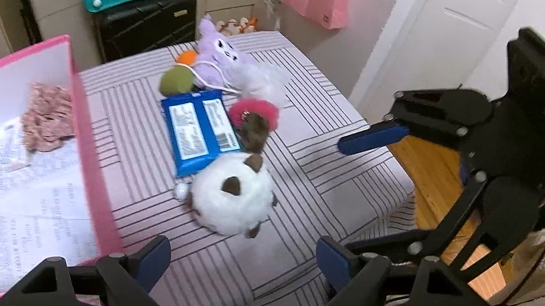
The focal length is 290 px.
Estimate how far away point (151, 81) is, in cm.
38.5
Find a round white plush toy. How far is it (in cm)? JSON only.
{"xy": [232, 194], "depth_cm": 23.9}
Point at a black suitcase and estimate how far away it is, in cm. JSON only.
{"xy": [163, 19], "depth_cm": 80.2}
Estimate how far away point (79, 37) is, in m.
0.865
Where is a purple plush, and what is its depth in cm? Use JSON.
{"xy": [217, 50], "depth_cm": 36.9}
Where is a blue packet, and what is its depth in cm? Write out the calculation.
Pixel: (199, 126)
Edges: (170, 137), (231, 125)
Size in pixels = sqrt((231 - 170)**2 + (137 - 125)**2) = 62 px
True size ~ 7.3 cm
Distance from the camera = focal length * true size / size in pixels = 290 * 7.3 / 62 = 34.1 cm
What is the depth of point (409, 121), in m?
0.179
